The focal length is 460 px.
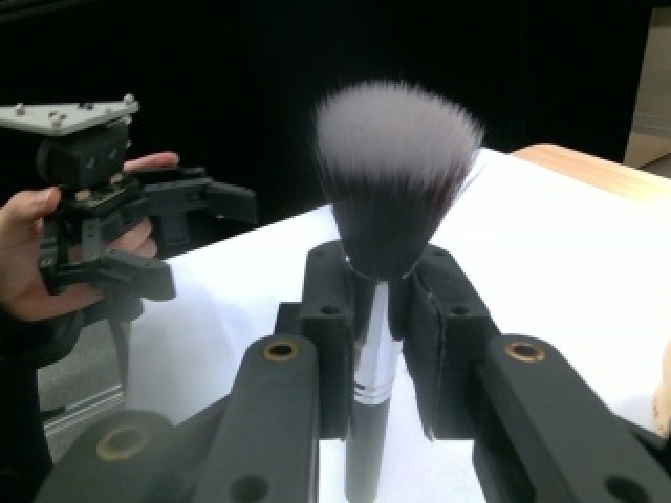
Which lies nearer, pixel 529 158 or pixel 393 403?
pixel 393 403

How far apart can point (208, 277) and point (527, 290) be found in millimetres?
322

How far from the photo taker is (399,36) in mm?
1236

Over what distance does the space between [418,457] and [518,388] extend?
232mm

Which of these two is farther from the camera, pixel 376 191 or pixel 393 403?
pixel 393 403

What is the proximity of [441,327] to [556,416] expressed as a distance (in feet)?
0.076

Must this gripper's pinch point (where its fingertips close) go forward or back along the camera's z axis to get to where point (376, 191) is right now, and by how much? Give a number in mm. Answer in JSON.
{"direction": "back", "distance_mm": 39}

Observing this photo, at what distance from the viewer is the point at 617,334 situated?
31.3 cm

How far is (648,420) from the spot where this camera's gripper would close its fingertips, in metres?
0.240

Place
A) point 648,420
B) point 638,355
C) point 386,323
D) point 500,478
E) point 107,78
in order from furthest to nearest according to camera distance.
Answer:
point 107,78 → point 638,355 → point 648,420 → point 386,323 → point 500,478

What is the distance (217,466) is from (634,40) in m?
1.391

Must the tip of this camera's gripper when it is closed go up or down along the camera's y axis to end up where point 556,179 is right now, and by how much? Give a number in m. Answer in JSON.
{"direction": "up", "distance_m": 0.089}

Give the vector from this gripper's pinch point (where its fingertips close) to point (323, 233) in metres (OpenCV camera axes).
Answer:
(-0.022, -0.027, 0.413)

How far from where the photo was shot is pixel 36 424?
41.4cm

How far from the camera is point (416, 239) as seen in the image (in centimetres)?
8.0

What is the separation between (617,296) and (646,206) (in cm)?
18.8

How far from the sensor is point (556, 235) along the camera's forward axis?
16.73 inches

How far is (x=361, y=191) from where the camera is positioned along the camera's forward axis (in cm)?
7.5

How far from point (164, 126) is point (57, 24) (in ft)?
0.965

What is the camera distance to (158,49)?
1.051 metres

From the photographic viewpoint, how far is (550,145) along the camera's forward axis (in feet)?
2.137

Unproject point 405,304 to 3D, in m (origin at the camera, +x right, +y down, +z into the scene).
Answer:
(0.014, 0.011, 0.093)

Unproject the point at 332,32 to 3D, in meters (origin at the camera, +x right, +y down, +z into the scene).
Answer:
(-0.008, -0.566, 1.169)

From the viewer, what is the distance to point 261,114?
46.26 inches

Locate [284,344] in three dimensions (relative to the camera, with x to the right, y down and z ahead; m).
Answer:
(-0.008, 0.014, 0.071)

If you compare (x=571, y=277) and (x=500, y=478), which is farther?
(x=571, y=277)

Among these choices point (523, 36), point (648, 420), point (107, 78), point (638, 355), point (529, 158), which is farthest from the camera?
point (523, 36)
